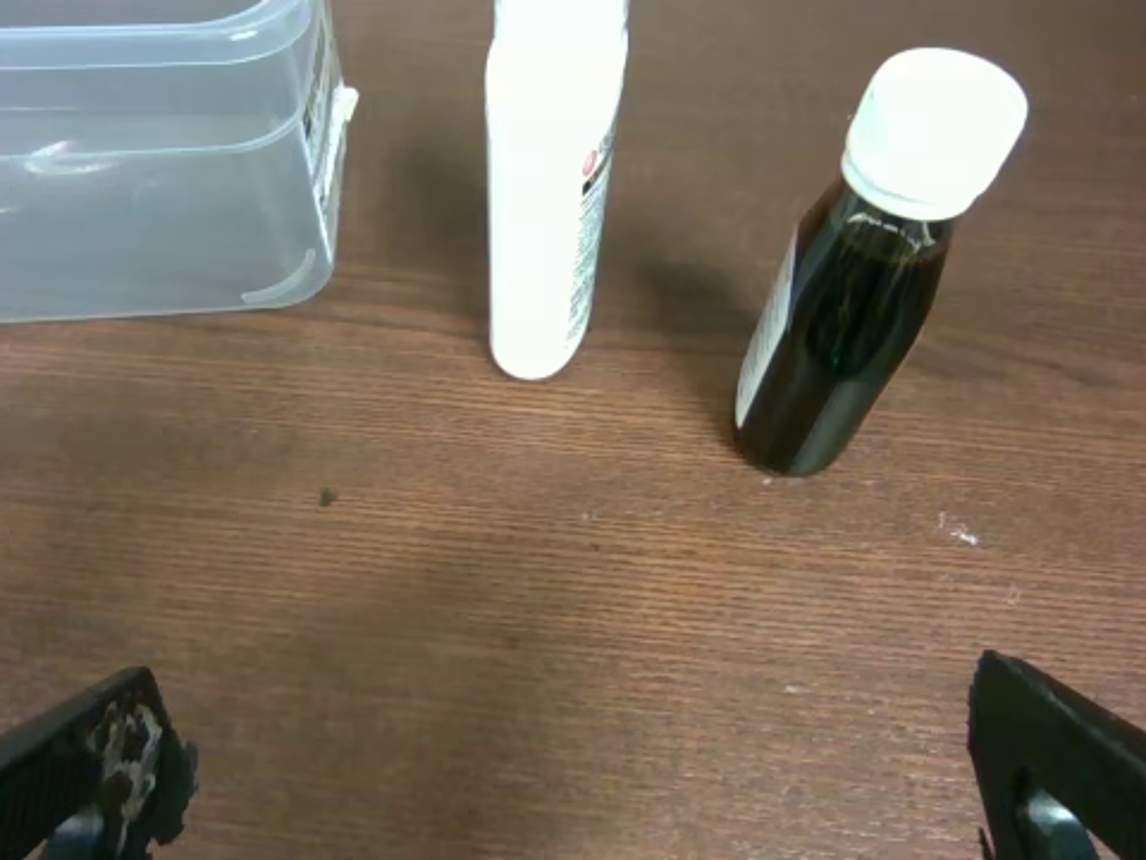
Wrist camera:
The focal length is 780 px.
Q: Which direction, left or right in the image, do you nudge the white bottle at (578, 94) to move it farther from the white cap at (939, 120)?
A: left
Q: Along the camera's left-right direction, which way would the white cap at (939, 120) have to move to get closer to the white bottle at (578, 94): left or right?
A: left
